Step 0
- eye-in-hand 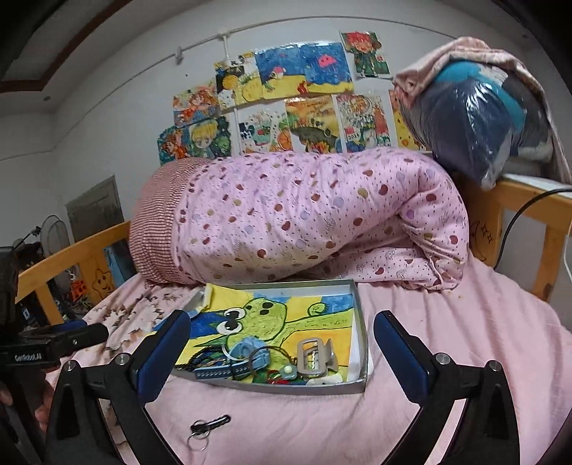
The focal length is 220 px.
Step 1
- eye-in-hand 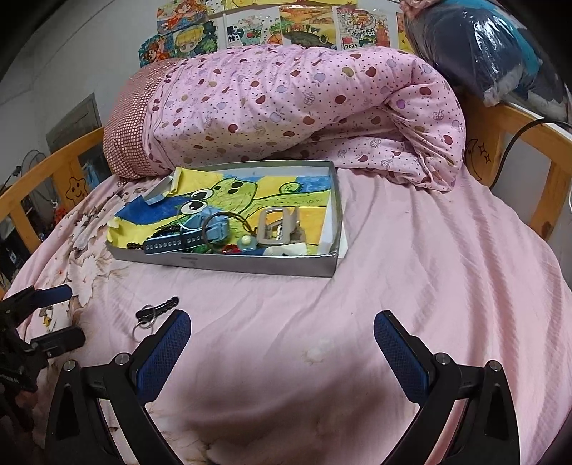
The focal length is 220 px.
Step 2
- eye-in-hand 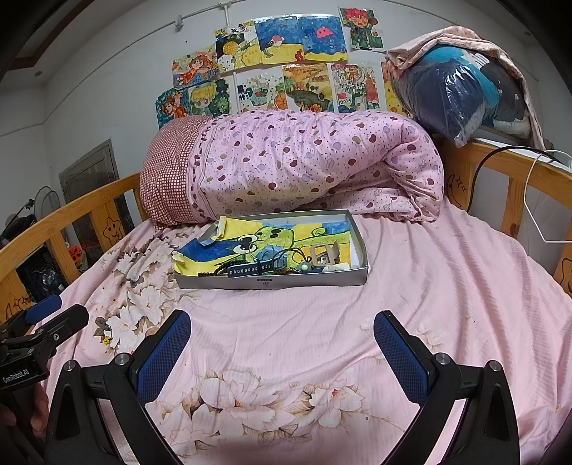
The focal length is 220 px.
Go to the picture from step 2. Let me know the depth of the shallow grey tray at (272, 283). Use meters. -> 0.344
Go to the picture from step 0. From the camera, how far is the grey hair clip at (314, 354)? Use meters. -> 0.271
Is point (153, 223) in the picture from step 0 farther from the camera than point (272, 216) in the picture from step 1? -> yes
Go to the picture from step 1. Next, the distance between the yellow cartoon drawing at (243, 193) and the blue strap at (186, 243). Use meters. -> 0.175
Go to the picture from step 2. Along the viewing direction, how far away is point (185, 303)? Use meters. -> 0.342
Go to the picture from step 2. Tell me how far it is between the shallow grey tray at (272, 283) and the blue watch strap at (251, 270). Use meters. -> 0.039
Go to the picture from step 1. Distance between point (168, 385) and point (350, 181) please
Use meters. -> 0.390
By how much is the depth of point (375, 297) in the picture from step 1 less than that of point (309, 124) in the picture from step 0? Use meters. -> 0.818
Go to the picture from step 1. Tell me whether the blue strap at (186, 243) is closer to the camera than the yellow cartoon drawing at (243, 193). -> yes
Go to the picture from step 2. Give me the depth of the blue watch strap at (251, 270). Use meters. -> 0.340
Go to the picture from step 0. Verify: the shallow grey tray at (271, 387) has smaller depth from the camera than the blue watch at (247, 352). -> yes
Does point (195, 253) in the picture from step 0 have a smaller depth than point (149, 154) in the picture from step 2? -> yes
